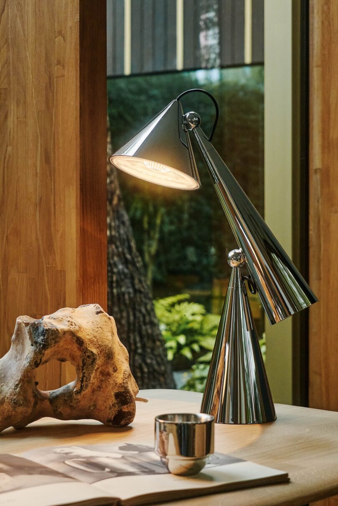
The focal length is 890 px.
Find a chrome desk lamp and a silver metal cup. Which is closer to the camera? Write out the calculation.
Chrome desk lamp: at (254, 251), depth ≈ 155.4 cm
Silver metal cup: at (184, 441), depth ≈ 123.9 cm
Comparison: 123.9 < 155.4
Answer: silver metal cup
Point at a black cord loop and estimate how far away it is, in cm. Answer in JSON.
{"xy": [213, 101], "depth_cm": 159.4}
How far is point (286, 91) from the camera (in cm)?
209.3
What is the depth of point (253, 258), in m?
1.555
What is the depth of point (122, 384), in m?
1.527
